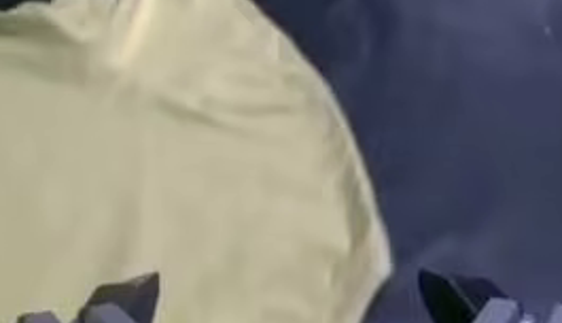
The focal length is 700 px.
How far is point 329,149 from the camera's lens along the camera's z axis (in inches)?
15.76

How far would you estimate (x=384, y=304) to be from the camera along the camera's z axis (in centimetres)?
33.3

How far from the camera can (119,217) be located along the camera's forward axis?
14.37 inches

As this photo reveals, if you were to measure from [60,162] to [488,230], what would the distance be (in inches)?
9.30

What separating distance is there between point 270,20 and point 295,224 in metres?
0.190

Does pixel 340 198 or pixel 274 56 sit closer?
pixel 340 198

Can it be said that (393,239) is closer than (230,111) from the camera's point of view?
Yes

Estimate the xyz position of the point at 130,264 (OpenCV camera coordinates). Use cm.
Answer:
(-7.4, 5.0, 34.4)

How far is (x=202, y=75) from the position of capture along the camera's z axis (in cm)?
44.7

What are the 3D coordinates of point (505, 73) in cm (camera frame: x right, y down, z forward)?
(14.4, -5.7, 44.9)

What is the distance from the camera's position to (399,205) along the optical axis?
0.375m

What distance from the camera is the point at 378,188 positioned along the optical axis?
0.384 meters

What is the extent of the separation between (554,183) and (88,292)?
0.250 metres

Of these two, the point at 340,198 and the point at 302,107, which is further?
the point at 302,107

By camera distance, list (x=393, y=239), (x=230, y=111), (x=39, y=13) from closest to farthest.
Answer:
(x=393, y=239)
(x=230, y=111)
(x=39, y=13)

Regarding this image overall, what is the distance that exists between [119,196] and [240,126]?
8.4 cm

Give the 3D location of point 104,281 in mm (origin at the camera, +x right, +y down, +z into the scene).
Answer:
(-85, 57, 337)

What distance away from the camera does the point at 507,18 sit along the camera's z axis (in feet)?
1.615

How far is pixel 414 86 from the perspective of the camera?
0.442 meters

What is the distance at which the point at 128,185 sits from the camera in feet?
1.251

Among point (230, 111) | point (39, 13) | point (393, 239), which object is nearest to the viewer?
point (393, 239)

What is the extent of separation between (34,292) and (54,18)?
0.725 ft

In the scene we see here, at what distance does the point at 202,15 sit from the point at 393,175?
7.52 inches
